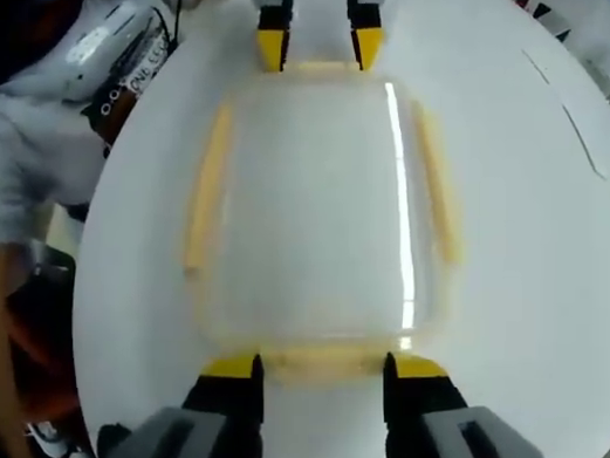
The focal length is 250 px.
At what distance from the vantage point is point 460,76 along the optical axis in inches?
7.15

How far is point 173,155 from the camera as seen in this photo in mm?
167

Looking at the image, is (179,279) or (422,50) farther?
(422,50)

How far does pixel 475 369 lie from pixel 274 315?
4.92 inches

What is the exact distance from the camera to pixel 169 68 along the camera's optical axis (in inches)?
8.67

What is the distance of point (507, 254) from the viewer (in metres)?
0.12

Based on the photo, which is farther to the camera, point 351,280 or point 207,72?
point 207,72

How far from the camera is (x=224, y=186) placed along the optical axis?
5.98 inches

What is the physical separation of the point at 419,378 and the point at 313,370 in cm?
5.9

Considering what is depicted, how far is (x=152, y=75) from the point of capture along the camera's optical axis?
0.724 ft

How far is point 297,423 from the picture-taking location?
4.09 inches

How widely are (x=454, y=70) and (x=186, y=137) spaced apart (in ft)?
0.87

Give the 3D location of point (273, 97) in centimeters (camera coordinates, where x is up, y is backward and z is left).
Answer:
(10.4, -17.6, 2.6)

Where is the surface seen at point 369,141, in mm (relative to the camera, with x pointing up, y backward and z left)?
(60, -155, -42)

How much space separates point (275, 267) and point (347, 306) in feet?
0.14

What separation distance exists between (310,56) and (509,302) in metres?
0.26

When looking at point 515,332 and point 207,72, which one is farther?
point 207,72

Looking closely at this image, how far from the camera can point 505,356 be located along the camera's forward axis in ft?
0.34

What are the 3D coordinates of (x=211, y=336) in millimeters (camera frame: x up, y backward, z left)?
(-59, -123, 54)

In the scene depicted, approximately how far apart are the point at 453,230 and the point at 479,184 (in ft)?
0.15

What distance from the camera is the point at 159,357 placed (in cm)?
12.0
